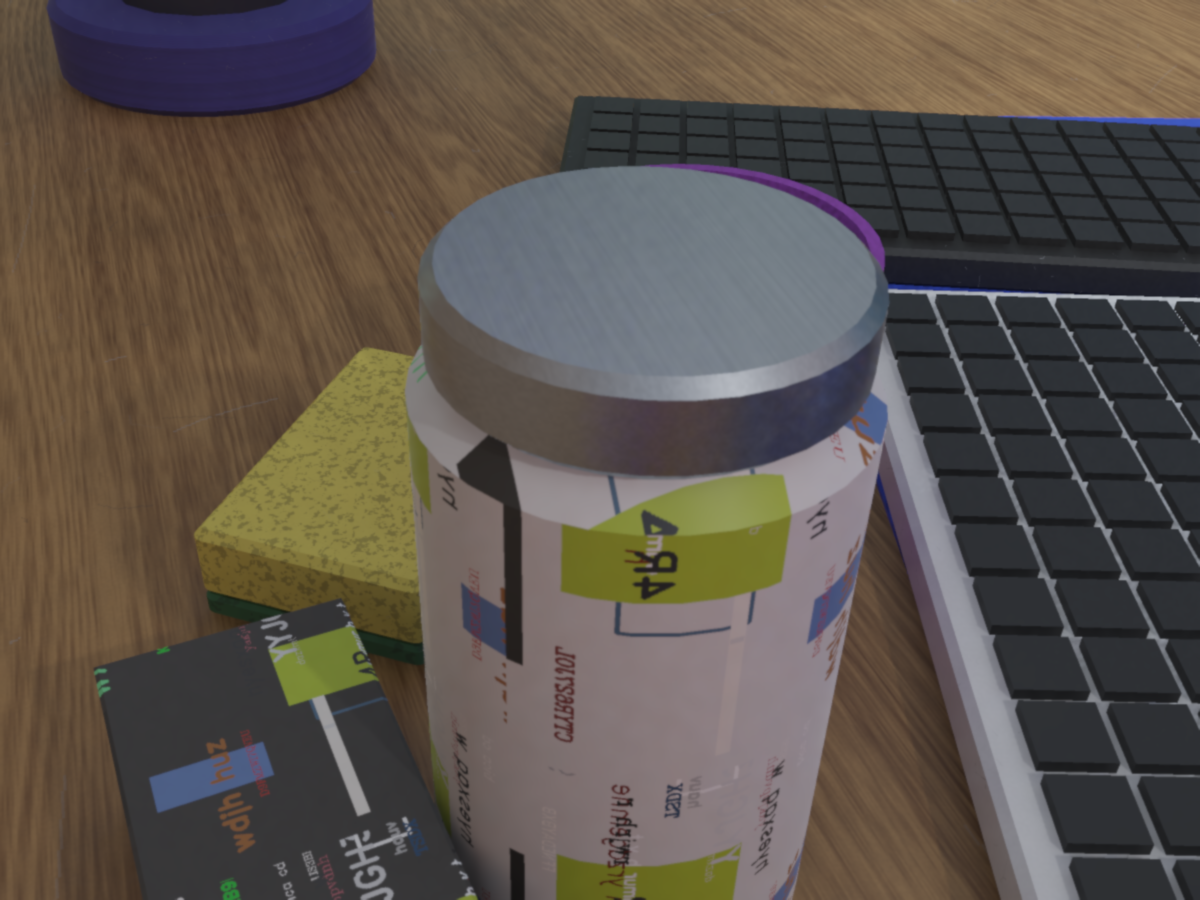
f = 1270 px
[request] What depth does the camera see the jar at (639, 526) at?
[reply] 155 millimetres
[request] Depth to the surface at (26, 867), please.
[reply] 244 millimetres
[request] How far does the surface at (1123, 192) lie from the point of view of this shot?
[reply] 466 millimetres
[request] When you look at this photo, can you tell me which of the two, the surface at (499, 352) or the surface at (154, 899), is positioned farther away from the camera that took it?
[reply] the surface at (154, 899)
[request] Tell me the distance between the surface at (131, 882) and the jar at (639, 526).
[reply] 147 millimetres
